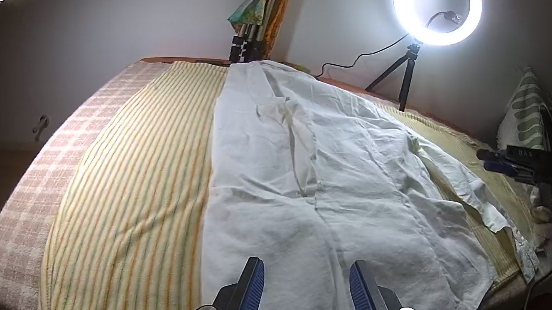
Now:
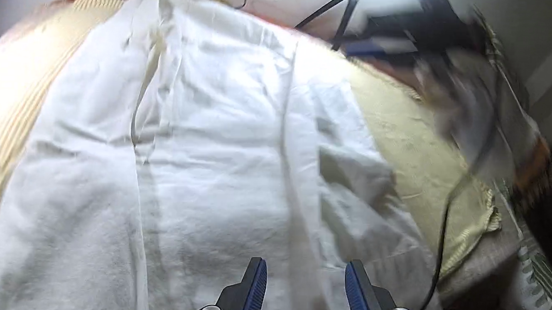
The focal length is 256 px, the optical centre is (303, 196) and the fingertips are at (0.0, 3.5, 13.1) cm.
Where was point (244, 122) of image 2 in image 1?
[366, 181]
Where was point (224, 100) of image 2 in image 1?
[347, 164]
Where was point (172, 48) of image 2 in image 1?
[305, 124]
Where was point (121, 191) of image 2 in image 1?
[317, 225]
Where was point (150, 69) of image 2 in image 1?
[290, 139]
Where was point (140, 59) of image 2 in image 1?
[282, 131]
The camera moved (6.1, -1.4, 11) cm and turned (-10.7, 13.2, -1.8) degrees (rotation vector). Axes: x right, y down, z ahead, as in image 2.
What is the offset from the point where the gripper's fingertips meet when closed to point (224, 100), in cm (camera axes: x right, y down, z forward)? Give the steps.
In image 1: (347, 164)
Lens distortion: too large to triangulate
Depth ≈ 22.3 cm
Right of the camera ≈ -7.4 cm
Down from the camera ≈ -9.1 cm
From the fingertips = (right, down, depth) − fingertips = (-7.4, -9.1, 22.3) − (0.0, 3.5, 13.1) = (-7.4, -12.6, 9.2) cm
Between the fingers? no
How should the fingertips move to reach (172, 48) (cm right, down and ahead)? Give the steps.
In image 1: (305, 124)
Lens distortion: too large to triangulate
Depth ≈ 21.1 cm
Right of the camera ≈ -13.8 cm
Down from the camera ≈ -15.6 cm
From the fingertips = (right, down, depth) − fingertips = (-13.8, -15.6, 21.1) − (0.0, 3.5, 13.1) = (-13.8, -19.1, 8.0) cm
Between the fingers? no
